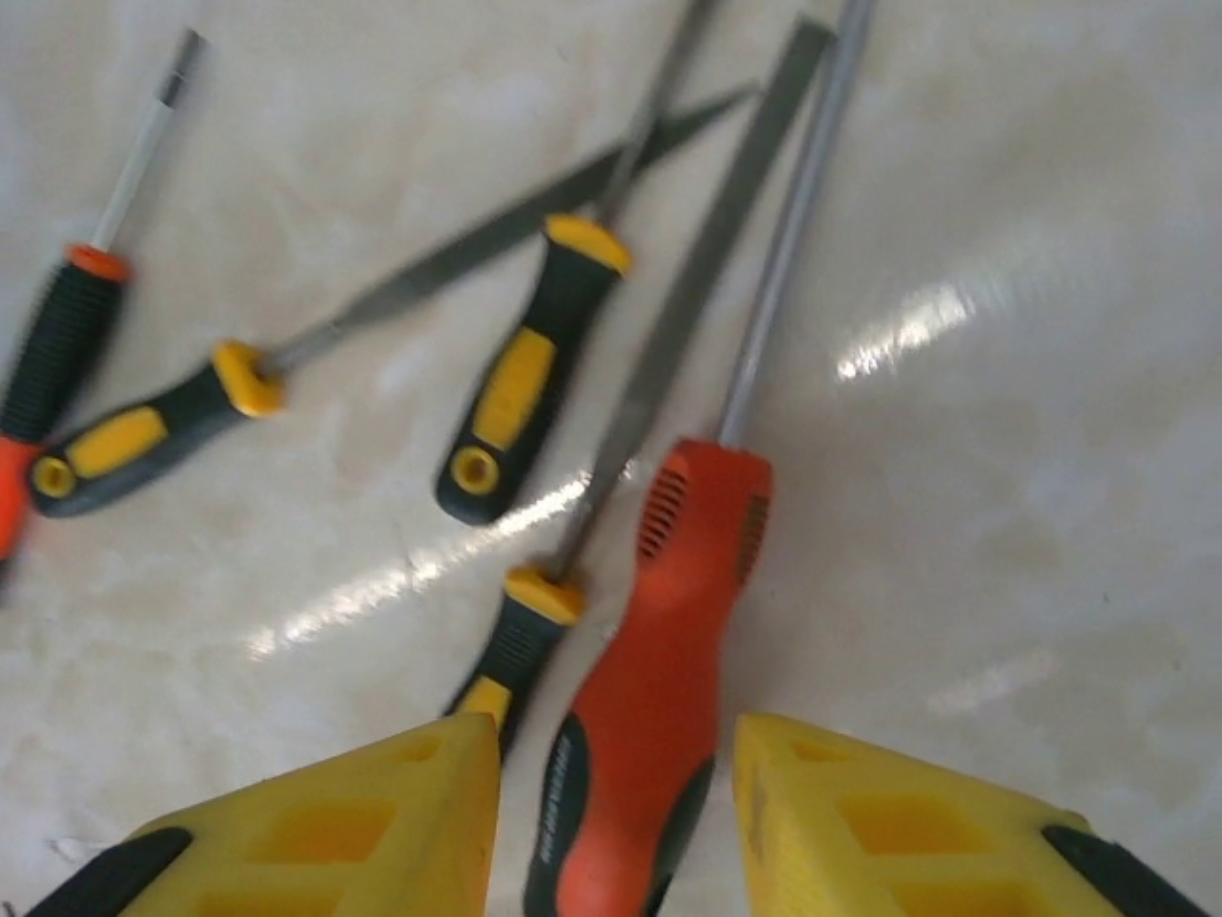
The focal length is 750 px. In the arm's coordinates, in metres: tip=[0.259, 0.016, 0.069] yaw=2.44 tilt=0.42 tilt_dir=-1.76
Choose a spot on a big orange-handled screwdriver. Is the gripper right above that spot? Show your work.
Big orange-handled screwdriver: at (631, 765)
Spot straight below the gripper: (663, 647)
Gap right in the image ≈ -0.004 m
Gap up in the image ≈ -0.019 m
Image right, in the arm's axes = (cos(yaw), sin(yaw)) = (cos(2.44), sin(2.44)) = (-0.764, 0.645)
Image up, in the arm's axes = (-sin(yaw), cos(yaw)) = (-0.645, -0.764)
Move = gap right × image right + gap up × image up = -0.004 × (-0.764, 0.645) + (-0.019) × (-0.645, -0.764) = (0.015, 0.012) m
Target = tip + move = (0.259, 0.016) + (0.015, 0.012) = (0.274, 0.028) m
Distance to move = √(0.015² + 0.012²) = 0.019 m
Lined up (within 0.02 m)? 0.019 < 0.02, so yes
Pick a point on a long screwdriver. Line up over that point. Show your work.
Long screwdriver: at (83, 297)
Spot straight below the gripper: (663, 647)
Gap right in the image ≈ -0.126 m
Gap up in the image ≈ 0.066 m
Image right, in the arm's axes = (cos(yaw), sin(yaw)) = (cos(2.44), sin(2.44)) = (-0.764, 0.645)
Image up, in the arm's axes = (-sin(yaw), cos(yaw)) = (-0.645, -0.764)
Move = gap right × image right + gap up × image up = -0.126 × (-0.764, 0.645) + 0.066 × (-0.645, -0.764) = (0.054, -0.132) m
Target = tip + move = (0.259, 0.016) + (0.054, -0.132) = (0.313, -0.116) m
Distance to move = √(0.054² + (-0.132)²) = 0.143 m
Lined up before the move (within 0.02 m)? 0.143 ≥ 0.02, so no
